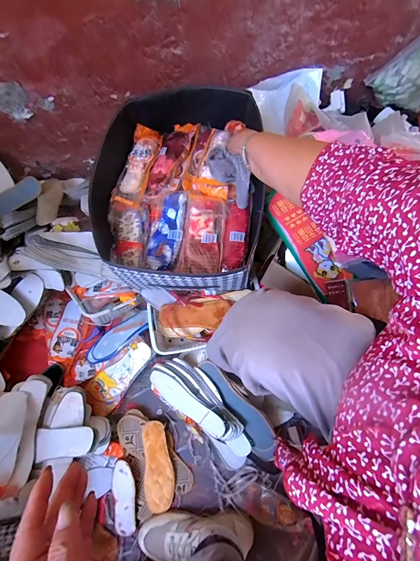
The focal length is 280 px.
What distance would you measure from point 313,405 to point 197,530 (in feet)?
1.46

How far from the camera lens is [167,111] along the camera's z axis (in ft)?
2.24

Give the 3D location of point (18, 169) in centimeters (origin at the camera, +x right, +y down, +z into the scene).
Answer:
(-60.7, -35.1, 87.7)

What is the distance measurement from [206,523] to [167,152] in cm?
84.3

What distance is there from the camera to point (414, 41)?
0.94 metres

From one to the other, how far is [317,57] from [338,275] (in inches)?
31.99

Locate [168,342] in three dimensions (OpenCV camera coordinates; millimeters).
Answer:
(-118, 175, 778)

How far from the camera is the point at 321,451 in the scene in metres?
0.27

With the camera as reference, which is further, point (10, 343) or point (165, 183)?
point (10, 343)

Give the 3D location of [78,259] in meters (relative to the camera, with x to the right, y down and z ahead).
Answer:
(-0.322, -0.052, 0.676)

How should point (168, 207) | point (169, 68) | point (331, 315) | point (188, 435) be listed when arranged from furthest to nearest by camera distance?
point (169, 68), point (188, 435), point (168, 207), point (331, 315)

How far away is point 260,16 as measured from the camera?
73.2 centimetres

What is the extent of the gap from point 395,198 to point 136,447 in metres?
0.72

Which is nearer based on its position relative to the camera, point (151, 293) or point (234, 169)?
point (234, 169)

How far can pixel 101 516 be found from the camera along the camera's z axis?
0.62 m

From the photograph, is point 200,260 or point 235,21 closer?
point 200,260

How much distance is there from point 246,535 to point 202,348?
1.304ft

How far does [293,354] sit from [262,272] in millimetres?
390

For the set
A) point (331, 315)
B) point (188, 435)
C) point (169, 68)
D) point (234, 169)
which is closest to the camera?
point (331, 315)

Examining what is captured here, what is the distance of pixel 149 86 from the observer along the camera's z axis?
78.9cm

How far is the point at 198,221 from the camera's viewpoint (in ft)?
1.95

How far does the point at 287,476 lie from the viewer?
279 millimetres

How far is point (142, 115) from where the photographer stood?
0.68 metres
